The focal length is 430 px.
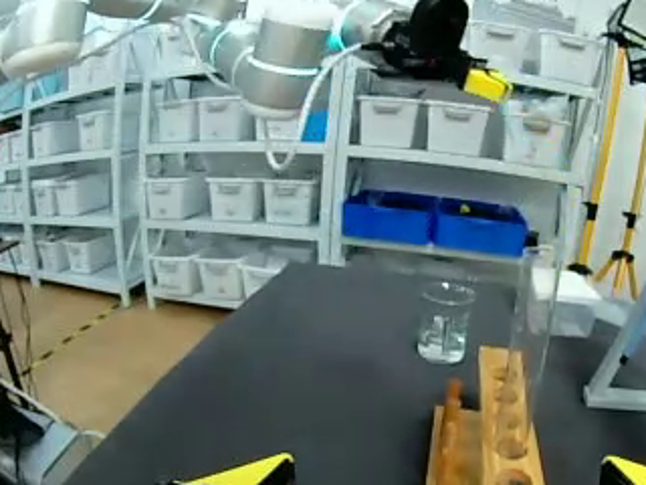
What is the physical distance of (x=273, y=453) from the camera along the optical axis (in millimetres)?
335

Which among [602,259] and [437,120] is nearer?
[437,120]

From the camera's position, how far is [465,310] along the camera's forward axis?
459 mm

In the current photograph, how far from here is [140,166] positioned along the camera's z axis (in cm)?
231.9

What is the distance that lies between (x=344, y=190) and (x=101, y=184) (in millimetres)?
1940

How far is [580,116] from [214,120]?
6.099ft

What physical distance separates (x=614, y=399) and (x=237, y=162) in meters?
2.584

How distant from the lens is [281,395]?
423 mm

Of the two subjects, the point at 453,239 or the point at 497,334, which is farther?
the point at 453,239

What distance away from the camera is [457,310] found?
45.6cm

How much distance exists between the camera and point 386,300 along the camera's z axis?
673 millimetres

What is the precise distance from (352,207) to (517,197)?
3.306 ft

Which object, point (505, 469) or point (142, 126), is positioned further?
point (142, 126)

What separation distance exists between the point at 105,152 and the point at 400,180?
5.984ft

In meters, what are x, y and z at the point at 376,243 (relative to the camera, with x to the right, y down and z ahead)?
(0.248, 0.005, 1.977)

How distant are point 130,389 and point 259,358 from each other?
1.536m

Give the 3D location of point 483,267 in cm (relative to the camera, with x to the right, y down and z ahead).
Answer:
(85.0, 12.5, 215.6)

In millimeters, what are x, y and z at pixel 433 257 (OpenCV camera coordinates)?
(580, 77, 2205)

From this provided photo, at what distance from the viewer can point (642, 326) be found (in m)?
0.305

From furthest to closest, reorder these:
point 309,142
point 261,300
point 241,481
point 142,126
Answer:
point 142,126
point 309,142
point 261,300
point 241,481

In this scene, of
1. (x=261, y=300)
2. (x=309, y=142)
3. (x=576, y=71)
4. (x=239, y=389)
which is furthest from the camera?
(x=309, y=142)

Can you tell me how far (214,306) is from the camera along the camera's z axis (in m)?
2.524

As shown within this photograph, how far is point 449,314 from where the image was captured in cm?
45.8
